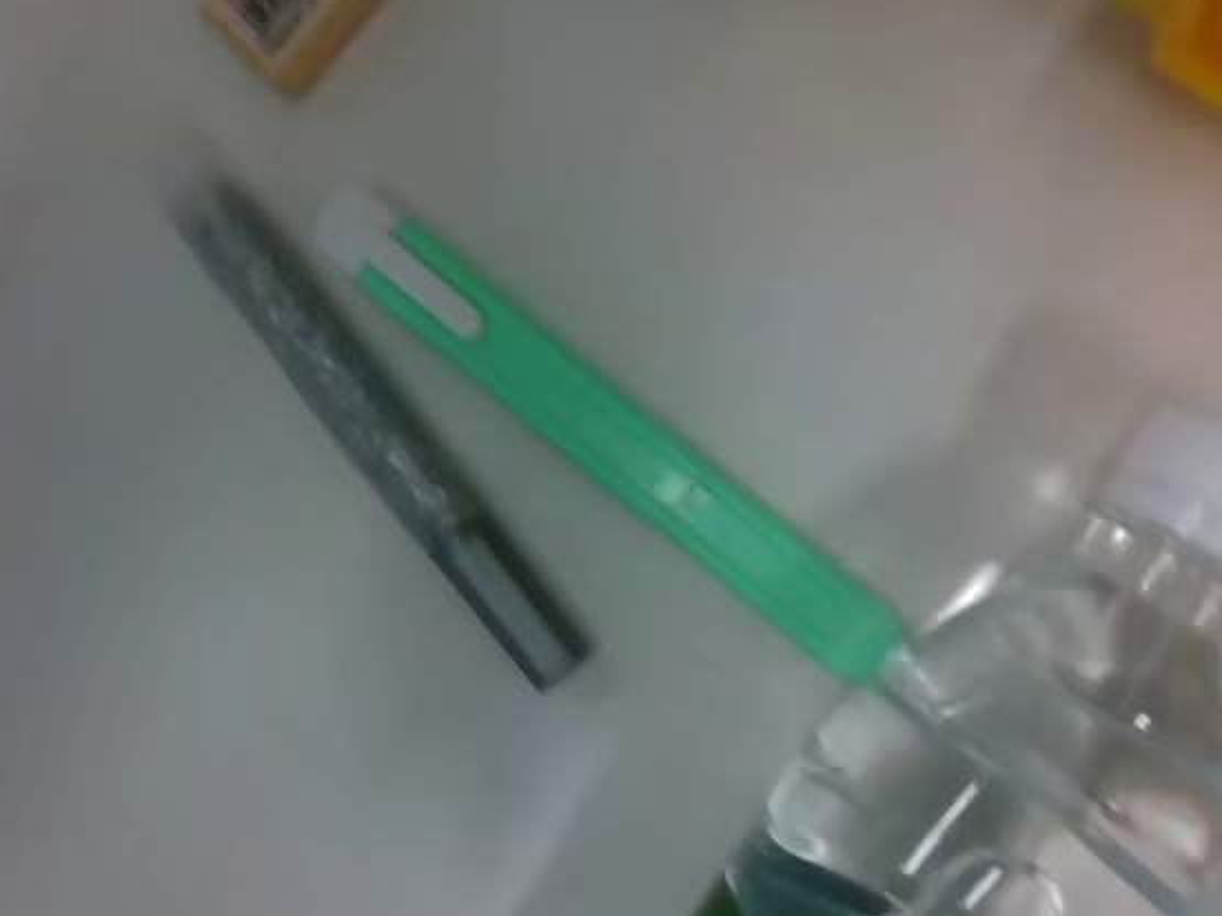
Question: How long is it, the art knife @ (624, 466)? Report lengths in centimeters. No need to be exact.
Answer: around 12cm

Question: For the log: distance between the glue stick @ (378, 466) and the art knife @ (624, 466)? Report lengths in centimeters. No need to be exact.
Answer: Roughly 4cm in a straight line.

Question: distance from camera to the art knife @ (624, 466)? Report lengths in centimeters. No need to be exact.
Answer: About 23cm from the camera.

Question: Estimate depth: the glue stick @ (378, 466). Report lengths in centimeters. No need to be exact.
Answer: Looks like 24cm.

